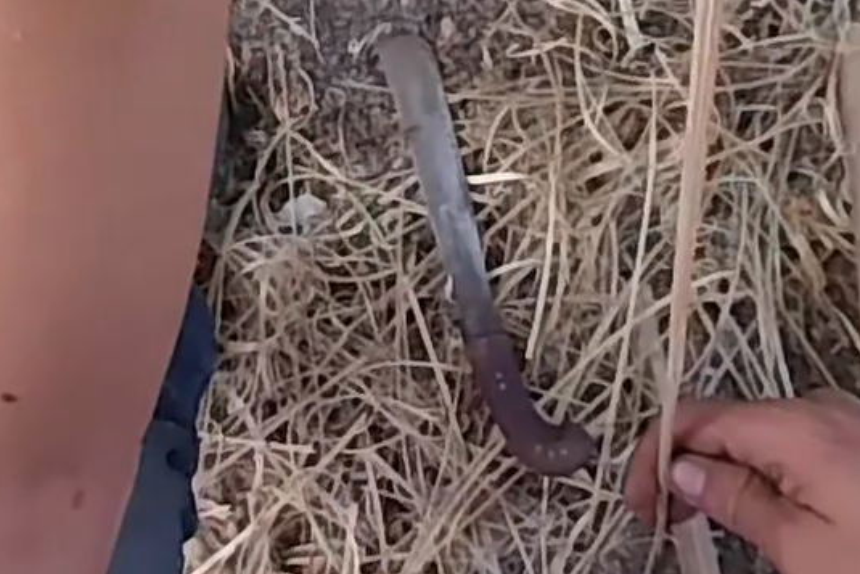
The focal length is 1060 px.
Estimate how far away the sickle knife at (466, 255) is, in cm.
90.4
